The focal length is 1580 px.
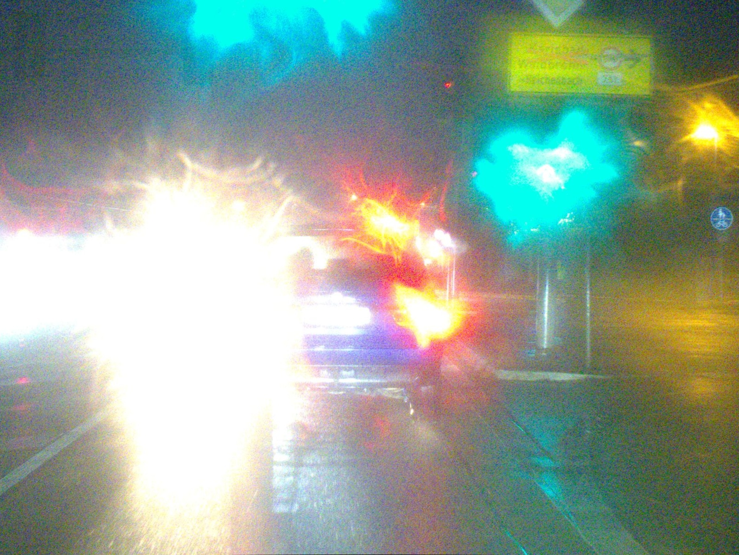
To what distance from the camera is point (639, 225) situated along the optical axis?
1679 inches

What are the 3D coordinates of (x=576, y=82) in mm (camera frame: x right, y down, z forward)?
(2983, -2782, 22806)

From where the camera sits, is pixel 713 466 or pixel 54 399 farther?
pixel 54 399

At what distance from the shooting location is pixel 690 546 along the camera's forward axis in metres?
8.25

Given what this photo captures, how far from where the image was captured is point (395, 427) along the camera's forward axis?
12481 mm

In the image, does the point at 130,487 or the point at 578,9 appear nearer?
the point at 130,487

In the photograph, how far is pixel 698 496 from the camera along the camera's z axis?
9.87 meters

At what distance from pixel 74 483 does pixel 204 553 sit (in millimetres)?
2609

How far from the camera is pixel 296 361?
12462 mm

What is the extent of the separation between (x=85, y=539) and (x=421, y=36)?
15693 millimetres

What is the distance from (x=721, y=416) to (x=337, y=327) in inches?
163

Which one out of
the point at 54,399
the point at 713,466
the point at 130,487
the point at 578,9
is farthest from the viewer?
the point at 578,9

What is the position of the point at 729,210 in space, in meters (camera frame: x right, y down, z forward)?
(9.59, -1.76, 42.17)

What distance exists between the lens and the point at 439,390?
40.9ft

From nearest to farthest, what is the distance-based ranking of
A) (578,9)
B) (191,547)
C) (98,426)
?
(191,547), (98,426), (578,9)

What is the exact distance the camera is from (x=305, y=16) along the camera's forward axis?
2291 cm

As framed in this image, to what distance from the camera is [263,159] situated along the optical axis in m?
12.5

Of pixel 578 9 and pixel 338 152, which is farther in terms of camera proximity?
pixel 578 9

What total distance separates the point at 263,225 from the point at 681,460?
145 inches

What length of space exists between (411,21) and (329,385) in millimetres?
11321

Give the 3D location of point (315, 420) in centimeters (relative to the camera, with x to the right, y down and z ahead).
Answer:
(-43, 112, 1245)

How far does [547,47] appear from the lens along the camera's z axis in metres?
22.8

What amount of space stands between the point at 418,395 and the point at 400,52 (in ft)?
37.3
